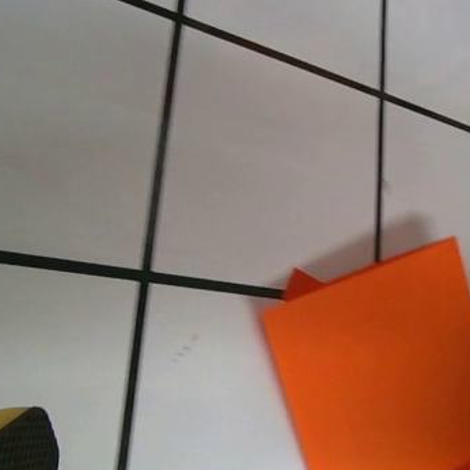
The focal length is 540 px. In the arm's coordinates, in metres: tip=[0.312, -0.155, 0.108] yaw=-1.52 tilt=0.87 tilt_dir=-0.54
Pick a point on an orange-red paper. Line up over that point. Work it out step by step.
Orange-red paper: at (379, 353)
Going straight down, the gripper lands at: (145, 399)
Gap right in the image ≈ 0.093 m
Gap up in the image ≈ 0.015 m
Image right, in the arm's axes = (cos(yaw), sin(yaw)) = (cos(-1.52), sin(-1.52)) = (0.051, -0.999)
Image up, in the arm's axes = (-sin(yaw), cos(yaw)) = (0.999, 0.051)
Move = gap right * image right + gap up * image up = 0.093 * (0.051, -0.999) + 0.015 * (0.999, 0.051) = (0.020, -0.092) m
New position = tip + move = (0.312, -0.155) + (0.020, -0.092) = (0.332, -0.247) m
Distance to move = sqrt(0.020^2 + (-0.092)^2) = 0.094 m
Already lined up (within 0.02 m)? 0.094 >= 0.02, so no
